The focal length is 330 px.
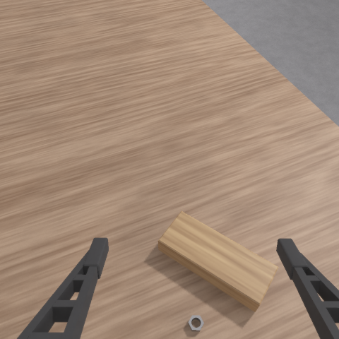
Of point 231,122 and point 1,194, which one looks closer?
point 1,194

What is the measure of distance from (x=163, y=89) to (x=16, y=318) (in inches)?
11.21

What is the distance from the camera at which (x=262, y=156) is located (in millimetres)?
337

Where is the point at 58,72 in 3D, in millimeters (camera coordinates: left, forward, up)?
(144, 428, 125)

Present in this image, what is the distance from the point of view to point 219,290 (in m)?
0.250

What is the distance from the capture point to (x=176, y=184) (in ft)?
1.030

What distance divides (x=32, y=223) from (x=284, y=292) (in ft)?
0.708

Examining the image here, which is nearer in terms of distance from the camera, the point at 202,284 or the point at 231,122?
the point at 202,284

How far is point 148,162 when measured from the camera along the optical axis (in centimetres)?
33.1

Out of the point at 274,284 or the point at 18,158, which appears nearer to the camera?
the point at 274,284

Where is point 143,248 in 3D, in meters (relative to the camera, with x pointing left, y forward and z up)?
(0.021, 0.272, -0.065)

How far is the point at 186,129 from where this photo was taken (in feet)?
1.187

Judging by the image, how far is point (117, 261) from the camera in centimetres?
26.4

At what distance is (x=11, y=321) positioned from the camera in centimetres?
23.6

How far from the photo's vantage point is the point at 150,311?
0.240 meters

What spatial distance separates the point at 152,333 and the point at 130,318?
19 millimetres

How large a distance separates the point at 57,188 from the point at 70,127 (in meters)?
0.084
